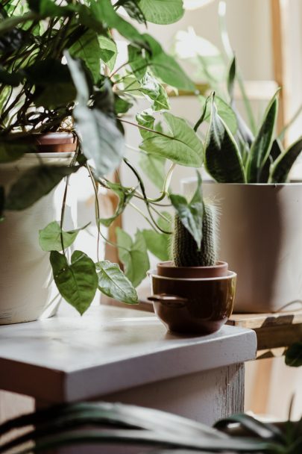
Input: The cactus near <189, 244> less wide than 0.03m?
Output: no
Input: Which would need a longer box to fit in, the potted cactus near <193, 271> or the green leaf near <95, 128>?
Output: the potted cactus
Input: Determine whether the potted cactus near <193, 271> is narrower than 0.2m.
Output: yes
